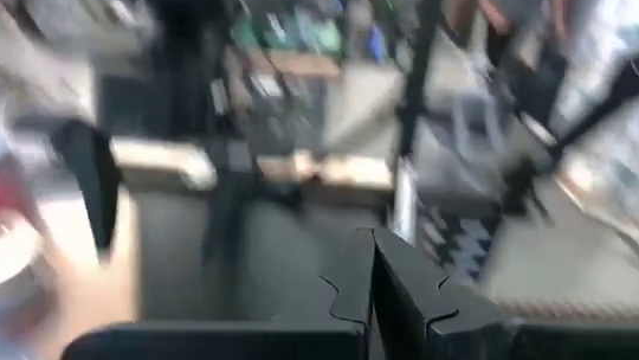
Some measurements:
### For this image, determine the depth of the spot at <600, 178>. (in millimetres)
2234mm

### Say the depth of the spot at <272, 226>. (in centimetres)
72.9cm

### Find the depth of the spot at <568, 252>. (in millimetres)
1982mm

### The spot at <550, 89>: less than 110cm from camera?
no

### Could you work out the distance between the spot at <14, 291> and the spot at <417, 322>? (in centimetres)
36.5cm

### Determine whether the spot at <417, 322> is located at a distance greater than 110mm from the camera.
no

